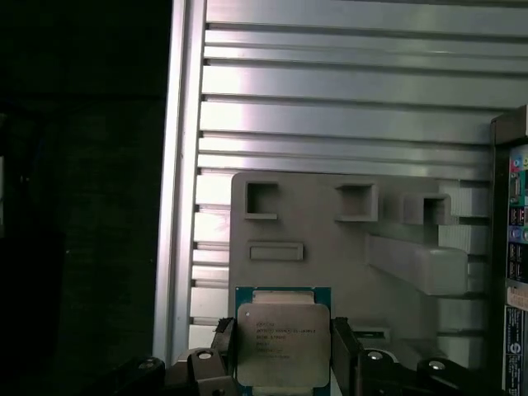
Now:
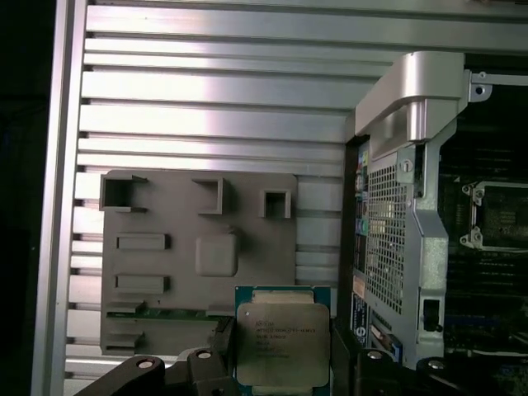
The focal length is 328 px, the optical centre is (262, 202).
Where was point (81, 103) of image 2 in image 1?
[201, 100]
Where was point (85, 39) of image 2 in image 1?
[205, 31]
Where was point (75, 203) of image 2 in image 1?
[195, 208]
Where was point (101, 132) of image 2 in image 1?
[223, 131]
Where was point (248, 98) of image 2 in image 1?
[383, 96]
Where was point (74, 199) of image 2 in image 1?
[195, 204]
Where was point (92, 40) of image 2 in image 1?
[213, 32]
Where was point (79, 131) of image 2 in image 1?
[199, 130]
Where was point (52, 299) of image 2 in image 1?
[171, 314]
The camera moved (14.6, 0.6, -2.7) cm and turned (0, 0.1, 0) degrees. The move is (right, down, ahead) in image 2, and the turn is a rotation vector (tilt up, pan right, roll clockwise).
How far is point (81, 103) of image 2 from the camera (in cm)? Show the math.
In image 1: (201, 100)
Lens distortion: small
With the camera's turn undone = (201, 100) rotated by (0, -0.1, 0) degrees = (200, 100)
Parallax in x = 200 - 81 = 119 px
Pixels from centre = 200 - 262 = -62 px
Depth = (focal length * move right - pixels from centre * move ahead) / parallax = (328 * 14.6 - (-62) * (-2.7)) / 119 = (4788.8 - 167.4) / 119 = 4621.4 / 119 = 38.8 cm
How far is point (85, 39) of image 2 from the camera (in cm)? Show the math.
In image 1: (205, 31)
Lens distortion: small
With the camera's turn undone = (205, 31) rotated by (0, -0.1, 0) degrees = (204, 31)
Parallax in x = 204 - 85 = 119 px
Pixels from centre = 204 - 262 = -58 px
Depth = (focal length * move right - pixels from centre * move ahead) / parallax = (328 * 14.6 - (-58) * (-2.7)) / 119 = (4788.8 - 156.6) / 119 = 4632.2 / 119 = 38.9 cm
